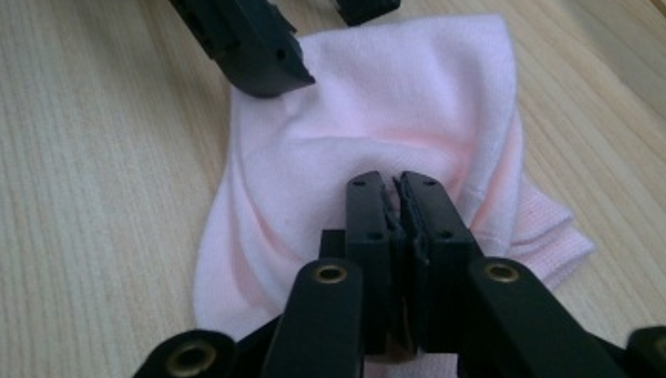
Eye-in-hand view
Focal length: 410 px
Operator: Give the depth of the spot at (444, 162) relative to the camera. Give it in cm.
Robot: 9.6 centimetres.
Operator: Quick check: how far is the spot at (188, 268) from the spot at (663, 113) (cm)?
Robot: 16.8 centimetres.
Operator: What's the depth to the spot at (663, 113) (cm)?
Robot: 14.2 centimetres.
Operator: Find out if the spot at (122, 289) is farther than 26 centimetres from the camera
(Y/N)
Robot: N.
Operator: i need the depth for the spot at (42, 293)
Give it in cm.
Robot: 10.5 centimetres.
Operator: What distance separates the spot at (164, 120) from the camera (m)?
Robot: 0.125 metres.
